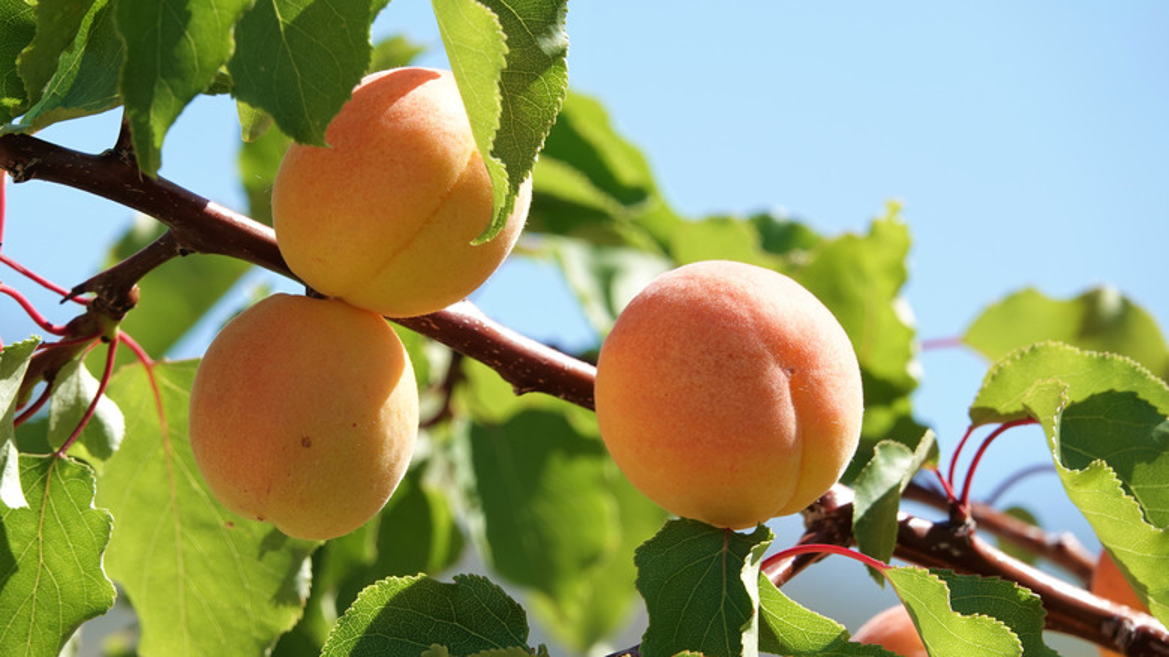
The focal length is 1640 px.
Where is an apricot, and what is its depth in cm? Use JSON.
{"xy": [727, 393], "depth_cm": 27.2}
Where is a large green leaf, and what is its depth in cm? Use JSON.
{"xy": [1072, 326], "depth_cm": 46.1}
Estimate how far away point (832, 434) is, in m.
0.28
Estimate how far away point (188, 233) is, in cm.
28.2
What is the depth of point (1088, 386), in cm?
31.3
